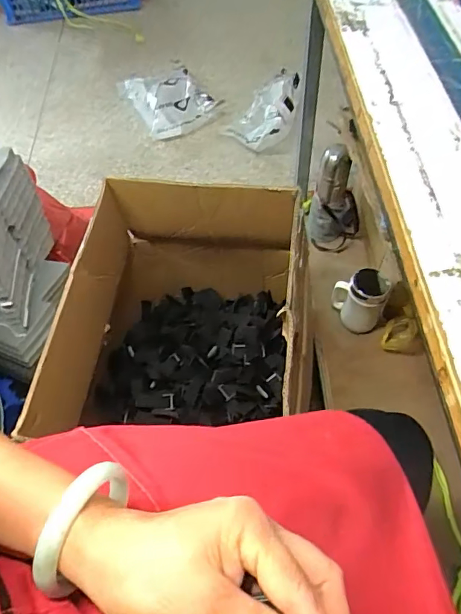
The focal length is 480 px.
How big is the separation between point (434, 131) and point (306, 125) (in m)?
0.606

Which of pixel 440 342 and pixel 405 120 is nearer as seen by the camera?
pixel 440 342

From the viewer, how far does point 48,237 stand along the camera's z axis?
38.93 inches

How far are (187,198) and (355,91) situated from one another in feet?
1.179

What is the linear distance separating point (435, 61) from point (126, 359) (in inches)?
28.03

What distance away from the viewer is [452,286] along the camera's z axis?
378mm

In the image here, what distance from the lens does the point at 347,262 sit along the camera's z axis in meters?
1.105

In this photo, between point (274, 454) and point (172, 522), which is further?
point (274, 454)

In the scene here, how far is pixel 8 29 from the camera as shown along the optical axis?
2072mm

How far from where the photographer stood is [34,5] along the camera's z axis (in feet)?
6.598

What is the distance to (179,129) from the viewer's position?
1.608 m

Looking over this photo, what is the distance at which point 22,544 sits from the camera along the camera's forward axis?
24.4 cm

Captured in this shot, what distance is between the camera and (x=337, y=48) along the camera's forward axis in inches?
22.63

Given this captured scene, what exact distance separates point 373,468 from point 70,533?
0.243m

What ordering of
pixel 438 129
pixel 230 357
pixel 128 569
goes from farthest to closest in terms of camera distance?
pixel 230 357
pixel 438 129
pixel 128 569

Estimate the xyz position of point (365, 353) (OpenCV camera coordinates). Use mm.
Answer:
(286, 98, 1011)

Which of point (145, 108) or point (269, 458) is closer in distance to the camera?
point (269, 458)

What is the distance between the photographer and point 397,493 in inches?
14.99

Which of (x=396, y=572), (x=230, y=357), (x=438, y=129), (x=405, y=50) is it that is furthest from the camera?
(x=230, y=357)

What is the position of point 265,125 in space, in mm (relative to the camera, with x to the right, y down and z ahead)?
(112, -576, 1507)

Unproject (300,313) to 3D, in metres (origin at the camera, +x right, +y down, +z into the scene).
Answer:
(0.114, 0.011, 0.771)

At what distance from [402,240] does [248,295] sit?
2.280 feet

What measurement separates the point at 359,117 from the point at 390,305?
539 mm
